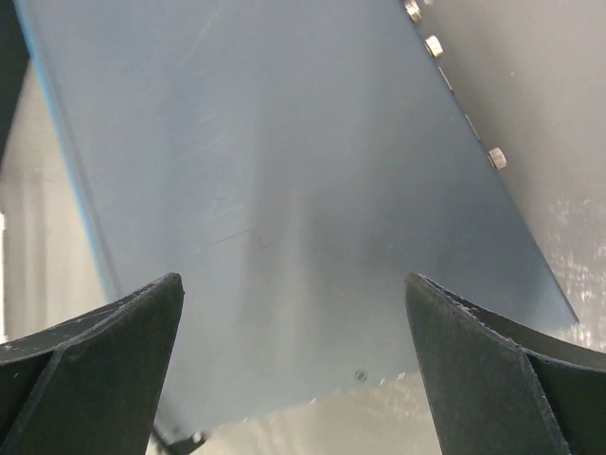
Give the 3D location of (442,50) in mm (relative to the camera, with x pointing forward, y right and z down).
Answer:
(209, 79, -102)

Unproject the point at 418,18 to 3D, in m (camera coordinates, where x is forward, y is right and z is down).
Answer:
(0.205, 0.065, -0.118)

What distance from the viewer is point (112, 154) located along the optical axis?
289mm

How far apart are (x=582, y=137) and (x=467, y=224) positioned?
0.076 metres

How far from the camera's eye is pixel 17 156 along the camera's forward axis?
45.0cm

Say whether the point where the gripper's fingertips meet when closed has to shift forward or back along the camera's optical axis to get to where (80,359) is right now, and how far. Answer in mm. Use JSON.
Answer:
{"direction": "back", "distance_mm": 71}

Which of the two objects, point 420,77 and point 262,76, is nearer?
point 420,77

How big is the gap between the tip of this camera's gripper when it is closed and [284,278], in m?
0.066

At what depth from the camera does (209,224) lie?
242 mm

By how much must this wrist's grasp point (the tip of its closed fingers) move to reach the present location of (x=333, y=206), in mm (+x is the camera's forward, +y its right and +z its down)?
(50, 20, -33)

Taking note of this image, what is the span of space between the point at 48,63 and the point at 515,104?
378 mm

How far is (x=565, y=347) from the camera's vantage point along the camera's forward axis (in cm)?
7.9

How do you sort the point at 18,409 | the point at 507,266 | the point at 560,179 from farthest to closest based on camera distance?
the point at 560,179, the point at 507,266, the point at 18,409

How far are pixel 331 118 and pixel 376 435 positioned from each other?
7.75 inches

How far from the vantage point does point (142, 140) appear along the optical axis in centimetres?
27.2

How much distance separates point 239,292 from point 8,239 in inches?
16.00

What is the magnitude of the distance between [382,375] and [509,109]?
0.154 m

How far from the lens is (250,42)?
0.222 meters

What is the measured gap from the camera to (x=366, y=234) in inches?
7.49

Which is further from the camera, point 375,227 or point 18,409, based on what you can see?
point 375,227

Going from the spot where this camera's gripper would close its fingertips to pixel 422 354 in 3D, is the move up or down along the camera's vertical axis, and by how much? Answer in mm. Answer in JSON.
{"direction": "down", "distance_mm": 23}

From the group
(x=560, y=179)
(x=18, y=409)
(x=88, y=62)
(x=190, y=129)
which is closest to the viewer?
(x=18, y=409)

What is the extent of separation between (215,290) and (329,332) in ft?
0.271

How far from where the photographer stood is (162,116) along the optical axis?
0.261 metres

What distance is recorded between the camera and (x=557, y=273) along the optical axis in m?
0.186

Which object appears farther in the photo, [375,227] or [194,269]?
[194,269]

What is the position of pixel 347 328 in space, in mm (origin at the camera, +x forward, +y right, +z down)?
(196, 23, 52)
